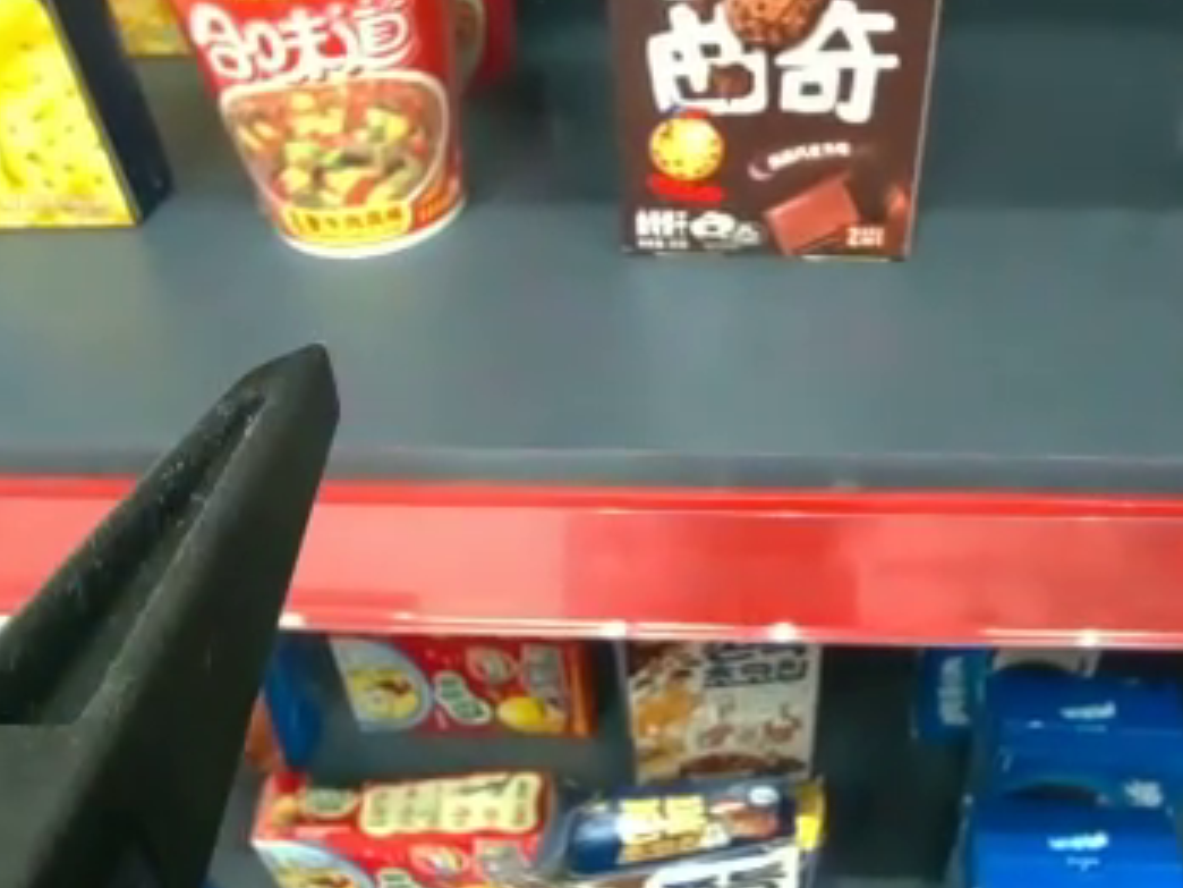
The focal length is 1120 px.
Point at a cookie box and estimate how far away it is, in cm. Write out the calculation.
Pixel: (769, 35)
Endpoints: (616, 42), (936, 42)
Span in the image = 936 − 616 = 320 px
Physical span ≈ 8.7 cm
Distance from the camera = focal length × physical span ÷ span in the image = 1120 × 8.7 ÷ 320 = 30.4 cm
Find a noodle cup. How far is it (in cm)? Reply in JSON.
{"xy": [328, 35], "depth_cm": 31.3}
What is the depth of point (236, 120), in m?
0.337
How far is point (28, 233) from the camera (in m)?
0.384
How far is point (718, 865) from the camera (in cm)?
48.9
